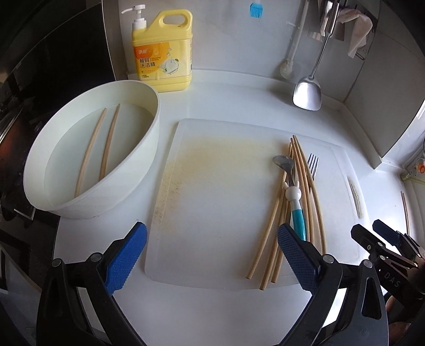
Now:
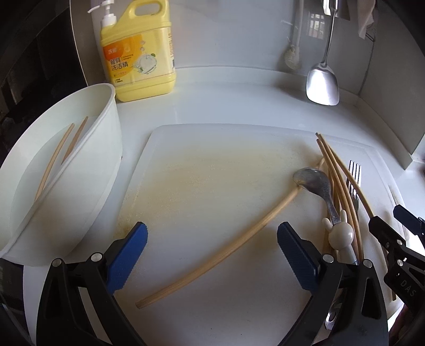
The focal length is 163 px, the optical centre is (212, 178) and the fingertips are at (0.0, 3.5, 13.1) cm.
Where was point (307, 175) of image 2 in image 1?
[282, 159]
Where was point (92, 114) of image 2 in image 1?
[124, 102]
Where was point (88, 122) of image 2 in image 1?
[121, 109]
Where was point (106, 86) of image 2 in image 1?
[145, 85]
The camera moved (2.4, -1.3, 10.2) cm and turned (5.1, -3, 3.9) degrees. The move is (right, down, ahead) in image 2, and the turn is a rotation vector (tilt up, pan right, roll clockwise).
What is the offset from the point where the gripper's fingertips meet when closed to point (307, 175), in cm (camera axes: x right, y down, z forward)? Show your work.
In image 1: (282, 159)
Lens distortion: too large to triangulate
Estimated depth ≈ 13.6 cm
Right of the camera ≈ 9.1 cm
Down from the camera ≈ -0.3 cm
Offset = (right, down, depth) − fingertips = (9.1, -0.3, 13.6) − (0.0, 3.5, 13.1) = (9.1, -3.8, 0.5) cm
Between the fingers? no
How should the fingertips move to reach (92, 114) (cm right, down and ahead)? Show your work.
In image 1: (124, 102)
Lens distortion: too large to triangulate
Estimated depth ≈ 21.1 cm
Right of the camera ≈ -20.9 cm
Down from the camera ≈ -11.1 cm
Offset = (right, down, depth) − fingertips = (-20.9, -11.1, 21.1) − (0.0, 3.5, 13.1) = (-20.9, -14.6, 8.0) cm
Between the fingers? no
